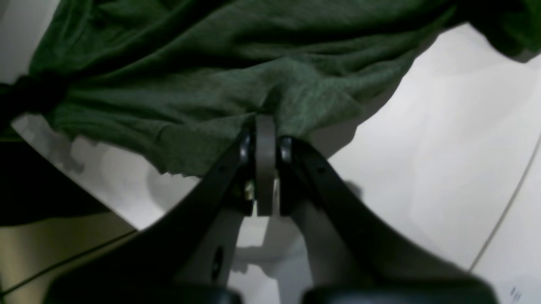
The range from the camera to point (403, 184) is 6.5 in.
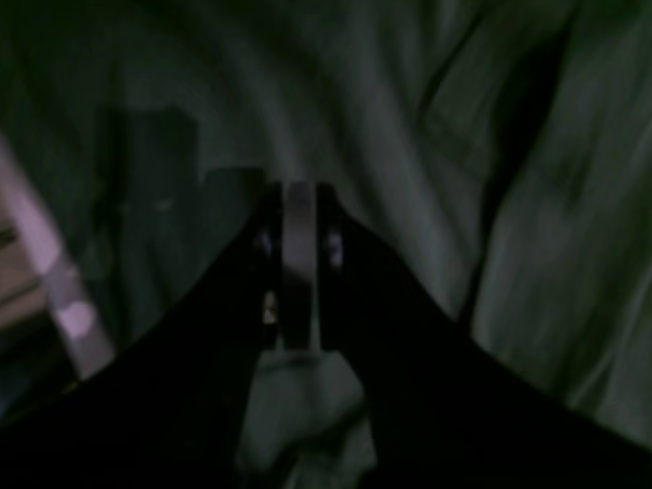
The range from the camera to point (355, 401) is 7.7 in.
